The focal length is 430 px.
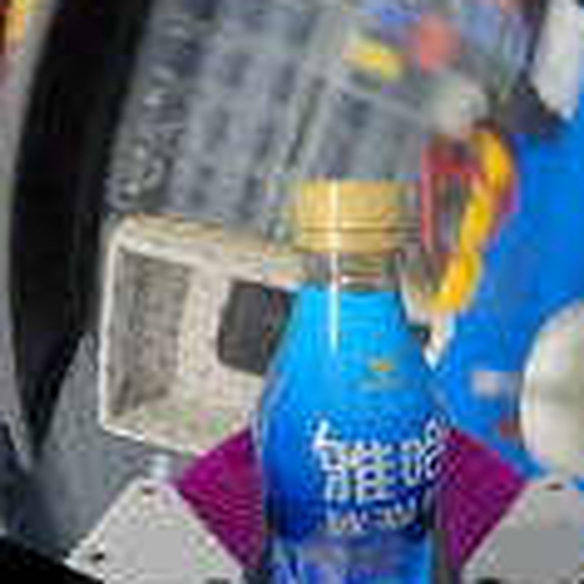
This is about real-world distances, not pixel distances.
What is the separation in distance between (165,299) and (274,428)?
397mm

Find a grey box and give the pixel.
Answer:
(205, 329)

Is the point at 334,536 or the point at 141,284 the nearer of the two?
the point at 334,536

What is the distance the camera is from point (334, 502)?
96 mm

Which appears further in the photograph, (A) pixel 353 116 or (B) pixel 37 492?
(B) pixel 37 492

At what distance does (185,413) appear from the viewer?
1.718 ft

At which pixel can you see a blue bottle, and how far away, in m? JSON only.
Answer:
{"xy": [353, 442], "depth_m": 0.094}

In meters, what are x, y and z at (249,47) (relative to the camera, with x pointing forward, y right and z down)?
(0.376, -0.048, -0.238)

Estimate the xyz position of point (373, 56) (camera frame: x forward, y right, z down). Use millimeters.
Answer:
(353, 71, -217)

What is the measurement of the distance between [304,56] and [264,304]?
24.8cm

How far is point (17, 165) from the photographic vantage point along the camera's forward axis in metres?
0.285

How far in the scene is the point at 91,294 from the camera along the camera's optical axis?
661 millimetres

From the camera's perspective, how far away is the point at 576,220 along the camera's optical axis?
11.17 inches

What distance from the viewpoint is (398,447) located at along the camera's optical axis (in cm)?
9.5

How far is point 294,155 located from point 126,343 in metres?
0.281

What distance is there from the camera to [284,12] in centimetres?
36.2

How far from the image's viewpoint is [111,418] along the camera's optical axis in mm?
464

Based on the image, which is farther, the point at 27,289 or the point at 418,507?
the point at 27,289

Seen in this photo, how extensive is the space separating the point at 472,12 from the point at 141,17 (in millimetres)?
409
